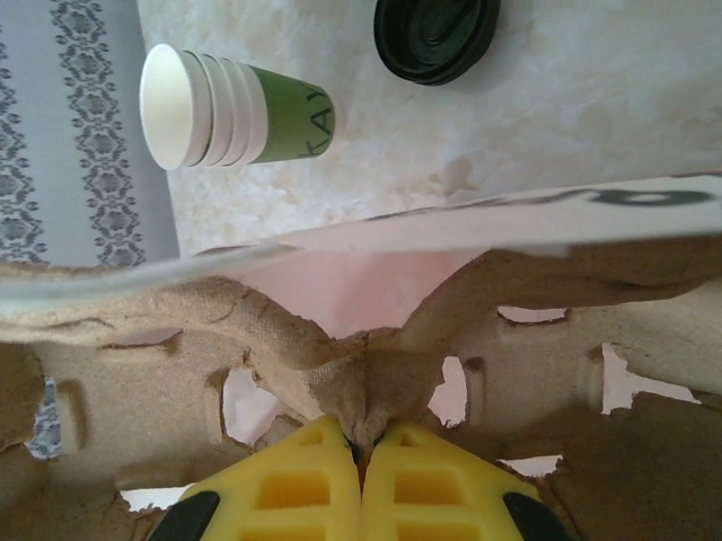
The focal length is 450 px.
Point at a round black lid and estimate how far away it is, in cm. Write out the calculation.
Location: (438, 40)
Edges: (376, 42), (490, 42)
Apparent size = 490 − 376 = 114 px
Physical size ≈ 8.3 cm
Distance = focal length × physical size / apparent size = 450 × 8.3 / 114 = 32.8 cm
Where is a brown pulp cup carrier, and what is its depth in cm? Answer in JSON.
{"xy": [372, 383], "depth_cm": 9.2}
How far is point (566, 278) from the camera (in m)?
0.091
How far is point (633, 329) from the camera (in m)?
0.108
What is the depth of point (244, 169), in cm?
54.3
